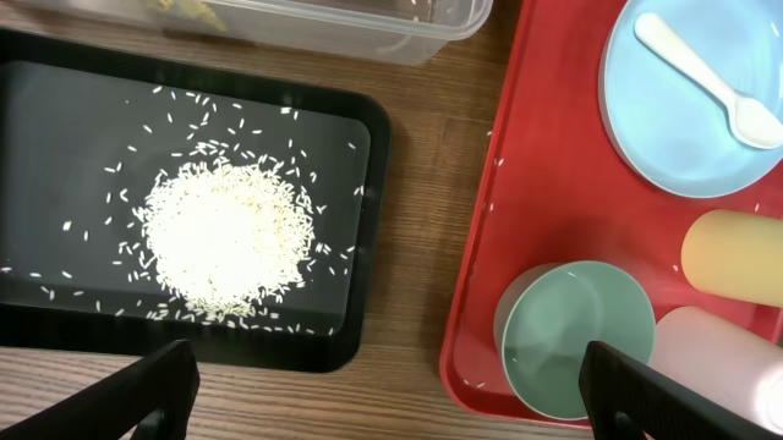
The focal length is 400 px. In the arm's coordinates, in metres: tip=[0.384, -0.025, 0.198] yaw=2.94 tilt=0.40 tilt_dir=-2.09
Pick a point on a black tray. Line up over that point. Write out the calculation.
Black tray: at (80, 103)
Spot straight below the gripper: (354, 244)
Error right in the image ≈ -0.184 m
Error up in the image ≈ 0.096 m
Image right, in the arm's axes = (cos(yaw), sin(yaw)) = (cos(2.94), sin(2.94)) = (-0.980, 0.200)
Image up, in the arm's axes = (-sin(yaw), cos(yaw)) = (-0.200, -0.980)
Move = error right × image right + error up × image up = -0.184 × (-0.980, 0.200) + 0.096 × (-0.200, -0.980) = (0.161, -0.131) m
Goal = tip + move = (0.384, -0.025) + (0.161, -0.131) = (0.545, -0.156) m
Length of the move = √(0.161² + (-0.131)²) = 0.208 m
Lined up before moving (within 0.02 m)? 0.208 ≥ 0.02, so no
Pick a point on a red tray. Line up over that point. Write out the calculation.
Red tray: at (569, 208)
Spot straight below the gripper: (354, 244)
Error right in the image ≈ 0.173 m
Error up in the image ≈ 0.028 m
Image right, in the arm's axes = (cos(yaw), sin(yaw)) = (cos(2.94), sin(2.94)) = (-0.980, 0.200)
Image up, in the arm's axes = (-sin(yaw), cos(yaw)) = (-0.200, -0.980)
Move = error right × image right + error up × image up = 0.173 × (-0.980, 0.200) + 0.028 × (-0.200, -0.980) = (-0.175, 0.007) m
Goal = tip + move = (0.384, -0.025) + (-0.175, 0.007) = (0.209, -0.018) m
Length of the move = √((-0.175)² + 0.007²) = 0.175 m
Lined up before moving (within 0.02 m)? 0.175 ≥ 0.02, so no
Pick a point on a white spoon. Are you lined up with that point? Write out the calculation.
White spoon: at (756, 128)
Spot straight below the gripper: (354, 244)
Error right in the image ≈ 0.330 m
Error up in the image ≈ 0.095 m
Image right, in the arm's axes = (cos(yaw), sin(yaw)) = (cos(2.94), sin(2.94)) = (-0.980, 0.200)
Image up, in the arm's axes = (-sin(yaw), cos(yaw)) = (-0.200, -0.980)
Move = error right × image right + error up × image up = 0.330 × (-0.980, 0.200) + 0.095 × (-0.200, -0.980) = (-0.342, -0.027) m
Goal = tip + move = (0.384, -0.025) + (-0.342, -0.027) = (0.042, -0.052) m
Length of the move = √((-0.342)² + (-0.027)²) = 0.343 m
Lined up (within 0.02 m)? 0.343 ≥ 0.02, so no
